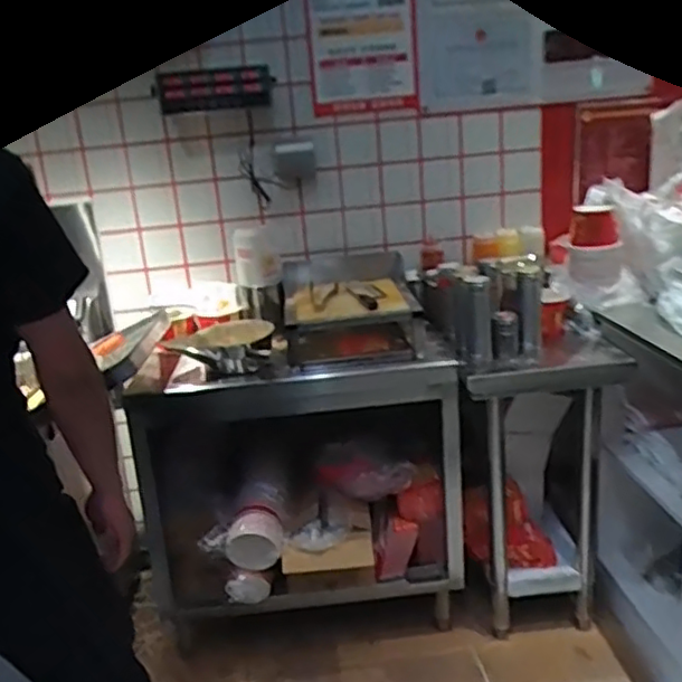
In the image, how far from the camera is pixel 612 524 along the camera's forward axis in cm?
183.2

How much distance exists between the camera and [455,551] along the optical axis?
1818 millimetres

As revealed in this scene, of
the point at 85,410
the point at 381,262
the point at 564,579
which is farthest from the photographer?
the point at 381,262

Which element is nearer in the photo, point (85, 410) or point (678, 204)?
point (85, 410)

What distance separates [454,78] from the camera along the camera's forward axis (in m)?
1.866

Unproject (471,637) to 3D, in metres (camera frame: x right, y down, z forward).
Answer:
(0.339, 0.773, 1.836)

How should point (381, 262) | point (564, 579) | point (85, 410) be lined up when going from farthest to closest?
point (381, 262)
point (564, 579)
point (85, 410)

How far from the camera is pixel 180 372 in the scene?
182.3 cm

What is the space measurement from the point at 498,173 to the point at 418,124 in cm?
26.4

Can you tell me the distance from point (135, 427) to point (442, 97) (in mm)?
1172

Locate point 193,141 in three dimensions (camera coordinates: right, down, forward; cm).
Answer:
(-38.0, -51.5, 182.0)

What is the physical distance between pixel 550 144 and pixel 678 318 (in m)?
0.662

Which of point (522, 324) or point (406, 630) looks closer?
point (522, 324)

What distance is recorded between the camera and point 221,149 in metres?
1.835

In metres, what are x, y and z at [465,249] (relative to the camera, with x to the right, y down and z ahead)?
(0.356, -0.260, 2.014)

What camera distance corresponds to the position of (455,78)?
6.122 feet

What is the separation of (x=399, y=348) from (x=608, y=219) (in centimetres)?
59.3

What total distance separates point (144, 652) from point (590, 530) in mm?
1180

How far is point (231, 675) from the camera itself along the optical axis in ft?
5.720

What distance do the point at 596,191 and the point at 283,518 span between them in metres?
1.173

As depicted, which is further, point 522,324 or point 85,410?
point 522,324

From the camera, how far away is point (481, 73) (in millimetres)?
1867

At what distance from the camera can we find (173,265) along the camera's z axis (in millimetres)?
1948
